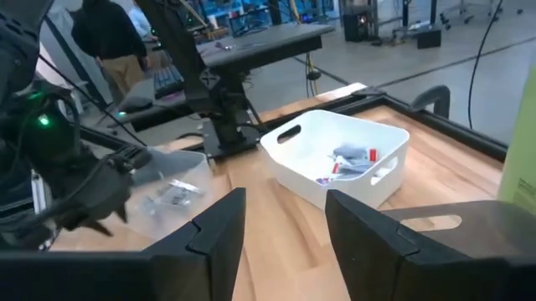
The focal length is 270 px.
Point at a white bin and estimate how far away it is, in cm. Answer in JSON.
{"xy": [300, 160], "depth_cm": 48.7}
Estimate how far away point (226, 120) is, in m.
0.574
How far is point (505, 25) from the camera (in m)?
3.638
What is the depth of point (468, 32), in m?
3.775
